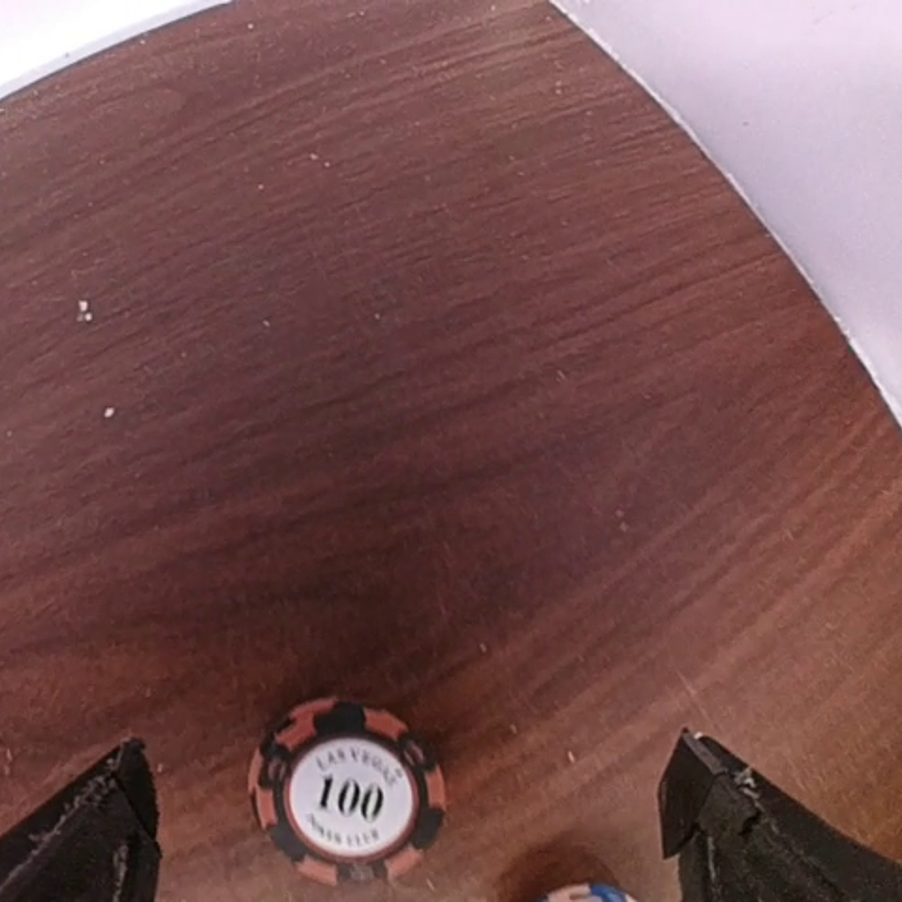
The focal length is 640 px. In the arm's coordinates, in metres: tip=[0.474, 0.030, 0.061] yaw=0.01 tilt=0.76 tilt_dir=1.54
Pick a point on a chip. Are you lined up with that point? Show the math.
Chip: at (348, 793)
Spot straight below the gripper: (411, 760)
Offset right in the image: about -0.014 m
Offset up in the image: about -0.008 m
Image right, in the arm's axes = (cos(yaw), sin(yaw)) = (cos(0.01), sin(0.01)) = (1.000, 0.010)
Image up, in the arm's axes = (-sin(yaw), cos(yaw)) = (-0.010, 1.000)
Move = offset right * image right + offset up * image up = -0.014 * (1.000, 0.010) + (-0.008) * (-0.010, 1.000) = (-0.014, -0.008) m
Target = tip + move = (0.474, 0.030) + (-0.014, -0.008) = (0.460, 0.022) m
Length of the move = sqrt((-0.014)^2 + (-0.008)^2) = 0.016 m
Lined up (within 0.02 m)? 0.016 < 0.02, so yes
